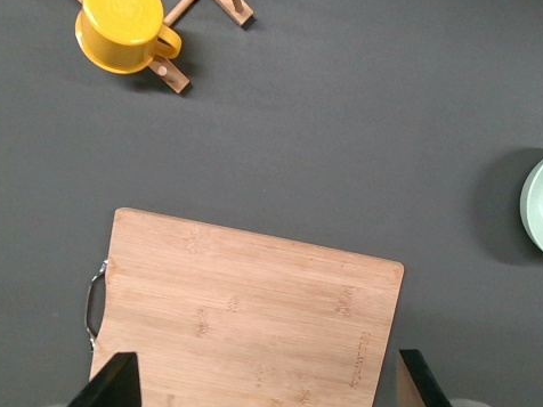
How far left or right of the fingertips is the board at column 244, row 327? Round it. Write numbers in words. Two inches to the left
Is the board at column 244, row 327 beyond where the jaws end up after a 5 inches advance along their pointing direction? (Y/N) Y
